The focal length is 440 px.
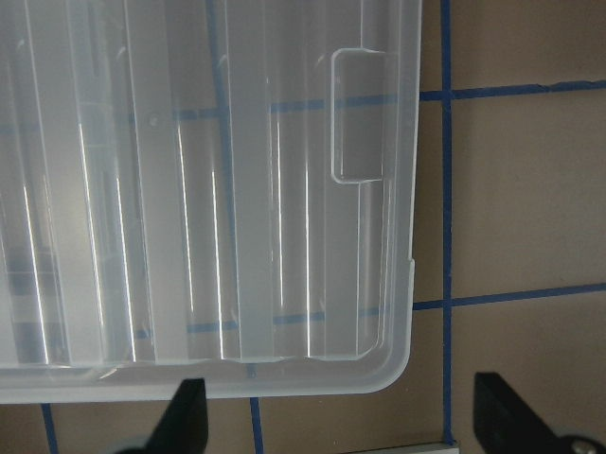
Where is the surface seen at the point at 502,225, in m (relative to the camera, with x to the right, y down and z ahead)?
(0.228, -0.002, 0.508)

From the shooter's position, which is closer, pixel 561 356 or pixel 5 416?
pixel 5 416

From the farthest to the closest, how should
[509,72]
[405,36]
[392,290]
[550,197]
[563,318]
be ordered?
[563,318] > [550,197] > [509,72] > [392,290] > [405,36]

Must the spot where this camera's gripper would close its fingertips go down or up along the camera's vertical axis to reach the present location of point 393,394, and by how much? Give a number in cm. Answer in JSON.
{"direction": "down", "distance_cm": 15.0}

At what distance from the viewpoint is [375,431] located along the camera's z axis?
554 mm

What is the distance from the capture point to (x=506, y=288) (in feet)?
1.724

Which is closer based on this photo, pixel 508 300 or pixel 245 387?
pixel 245 387

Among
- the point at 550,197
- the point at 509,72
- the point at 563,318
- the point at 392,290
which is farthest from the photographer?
the point at 563,318

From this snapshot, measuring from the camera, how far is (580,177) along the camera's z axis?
0.504 meters

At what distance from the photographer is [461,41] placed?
463 mm

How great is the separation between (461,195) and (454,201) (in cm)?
1.1

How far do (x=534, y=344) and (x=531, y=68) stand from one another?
32.8 centimetres

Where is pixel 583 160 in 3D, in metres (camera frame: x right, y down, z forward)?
(0.317, -0.076, 0.499)

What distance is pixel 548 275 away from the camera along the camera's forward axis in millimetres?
526

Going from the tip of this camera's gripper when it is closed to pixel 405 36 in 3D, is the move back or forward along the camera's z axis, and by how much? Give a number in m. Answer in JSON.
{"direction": "forward", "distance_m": 0.123}

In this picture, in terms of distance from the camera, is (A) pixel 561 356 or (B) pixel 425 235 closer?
(B) pixel 425 235

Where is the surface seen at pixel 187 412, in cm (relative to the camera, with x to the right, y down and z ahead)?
(-3.3, 5.2, 12.4)

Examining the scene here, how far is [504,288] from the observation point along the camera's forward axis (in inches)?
20.68

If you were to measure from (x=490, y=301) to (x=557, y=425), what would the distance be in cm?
20.8

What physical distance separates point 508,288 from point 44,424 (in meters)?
0.573

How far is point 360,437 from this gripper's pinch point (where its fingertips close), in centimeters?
44.9

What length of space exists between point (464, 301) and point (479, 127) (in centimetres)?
20.3

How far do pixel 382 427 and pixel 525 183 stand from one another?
343 millimetres

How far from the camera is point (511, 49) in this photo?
0.468m

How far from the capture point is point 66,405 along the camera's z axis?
51.5 centimetres

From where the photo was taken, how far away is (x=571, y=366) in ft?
1.825

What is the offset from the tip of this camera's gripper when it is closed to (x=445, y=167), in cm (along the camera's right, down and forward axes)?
(14.4, -12.4, 33.0)
